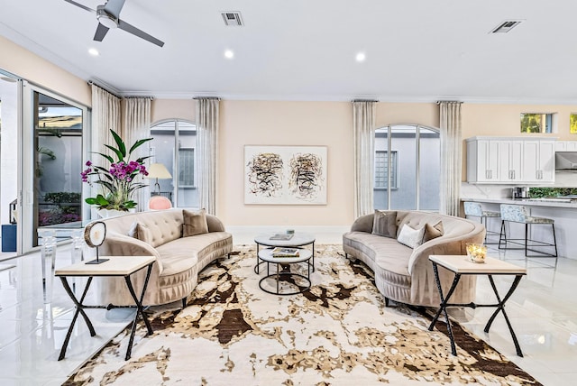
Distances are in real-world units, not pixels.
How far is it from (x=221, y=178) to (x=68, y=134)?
3114 mm

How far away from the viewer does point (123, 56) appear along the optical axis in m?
4.50

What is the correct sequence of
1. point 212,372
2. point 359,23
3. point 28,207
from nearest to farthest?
point 212,372
point 359,23
point 28,207

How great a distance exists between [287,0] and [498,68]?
4341 mm

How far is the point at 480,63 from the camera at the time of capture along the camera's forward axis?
4.67m

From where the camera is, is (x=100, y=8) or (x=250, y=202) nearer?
(x=100, y=8)

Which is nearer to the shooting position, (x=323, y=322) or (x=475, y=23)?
(x=323, y=322)

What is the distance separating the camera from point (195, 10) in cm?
329

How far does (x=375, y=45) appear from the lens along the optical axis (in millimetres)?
4094

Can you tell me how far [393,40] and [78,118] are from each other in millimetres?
6152

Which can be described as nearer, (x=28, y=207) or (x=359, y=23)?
(x=359, y=23)

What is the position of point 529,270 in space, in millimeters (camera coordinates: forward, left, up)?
(3770, -3502, -1119)

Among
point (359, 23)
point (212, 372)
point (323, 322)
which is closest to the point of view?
point (212, 372)

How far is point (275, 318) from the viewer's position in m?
2.36

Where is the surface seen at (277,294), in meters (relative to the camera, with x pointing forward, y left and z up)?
(2.85, 0.12, -1.11)

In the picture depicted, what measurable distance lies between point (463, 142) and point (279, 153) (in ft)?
15.3

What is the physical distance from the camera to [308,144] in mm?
6395

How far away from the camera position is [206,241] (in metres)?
3.61

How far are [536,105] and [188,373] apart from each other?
9174 mm

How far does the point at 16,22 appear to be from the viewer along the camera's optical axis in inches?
141

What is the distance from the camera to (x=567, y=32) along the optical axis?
3744 millimetres

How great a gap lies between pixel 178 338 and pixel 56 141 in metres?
5.11

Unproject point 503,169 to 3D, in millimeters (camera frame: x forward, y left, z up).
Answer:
(6188, -5125, 569)
